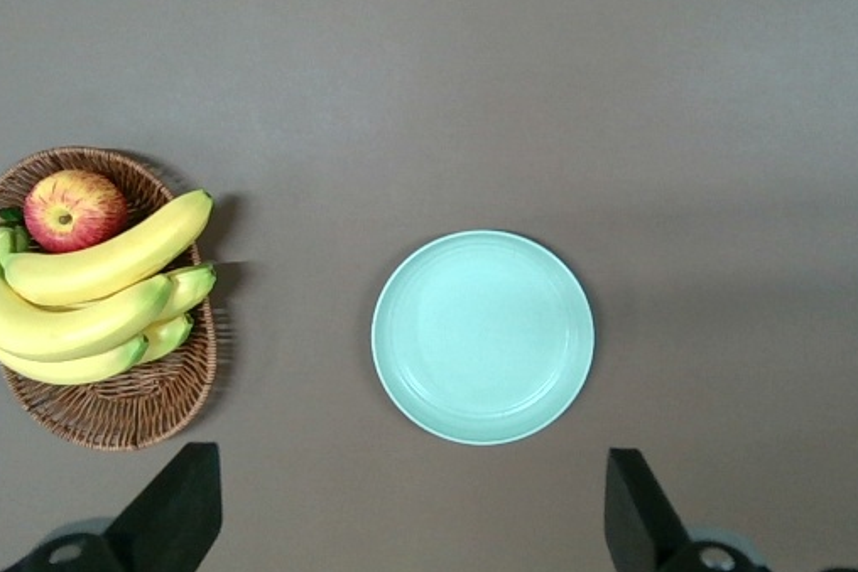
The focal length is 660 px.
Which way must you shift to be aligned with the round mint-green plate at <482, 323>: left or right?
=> Should be right.
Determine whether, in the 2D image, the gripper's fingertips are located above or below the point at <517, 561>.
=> The gripper's fingertips appear above the point at <517, 561> in the 2D image.
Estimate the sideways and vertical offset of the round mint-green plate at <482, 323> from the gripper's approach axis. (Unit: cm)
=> It's 3.3cm right and 5.4cm down.
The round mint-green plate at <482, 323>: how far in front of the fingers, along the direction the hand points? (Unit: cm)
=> Approximately 43.8cm.
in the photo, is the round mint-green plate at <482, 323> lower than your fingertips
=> No.
